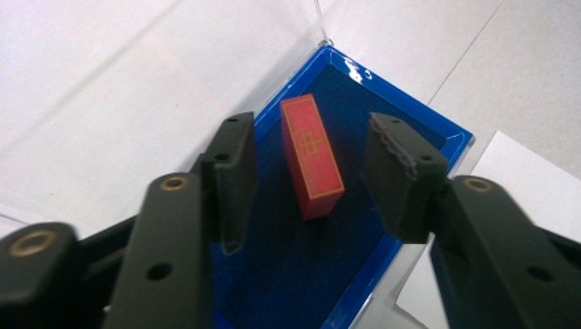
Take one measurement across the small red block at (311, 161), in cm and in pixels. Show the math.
Physical span ≈ 4.7 cm
Edge pixels: (293, 97), (327, 215)
Span in the image = √((327 − 293)² + (215 − 97)²) = 123 px
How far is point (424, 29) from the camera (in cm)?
17.2
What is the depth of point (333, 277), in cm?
11.4
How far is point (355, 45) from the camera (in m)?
0.168
